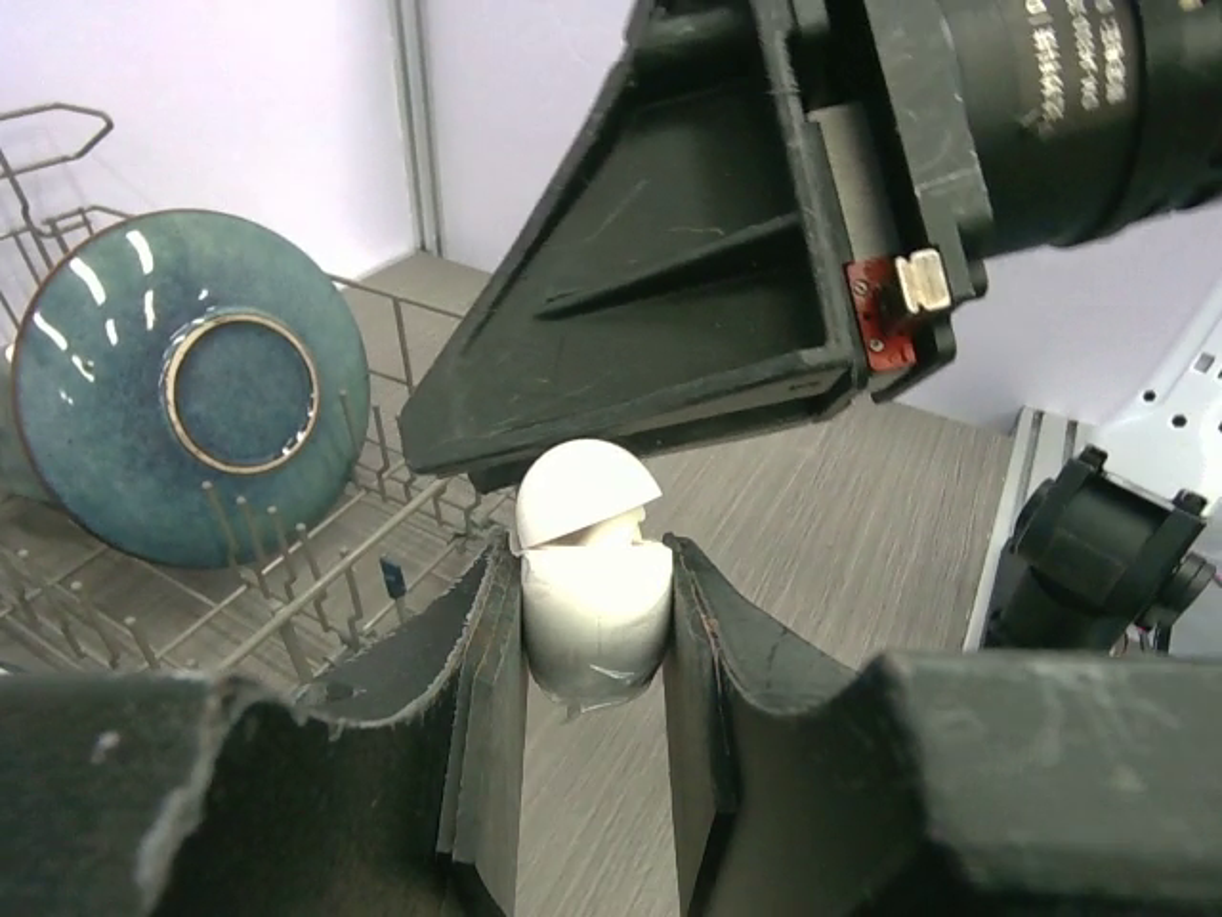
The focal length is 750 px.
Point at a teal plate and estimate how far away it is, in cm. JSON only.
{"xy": [193, 371], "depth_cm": 40.7}
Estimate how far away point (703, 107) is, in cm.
12.8
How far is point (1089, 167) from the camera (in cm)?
12.5
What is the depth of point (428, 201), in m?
0.937
